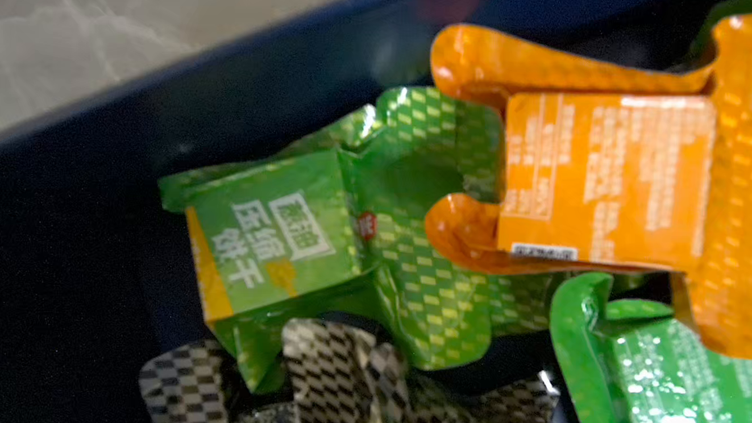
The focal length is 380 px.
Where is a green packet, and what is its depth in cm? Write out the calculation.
Pixel: (308, 240)
Edge pixels: (321, 130), (411, 364)
Apparent size = sqrt((411 - 321)^2 + (364 - 130)^2) = 251 px
Real size ≈ 6.1 cm
Depth = focal length * real size / apparent size = 380 * 6.1 / 251 = 9.2 cm
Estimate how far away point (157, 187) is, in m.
0.106
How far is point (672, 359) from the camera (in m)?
0.095
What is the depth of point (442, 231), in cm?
8.7
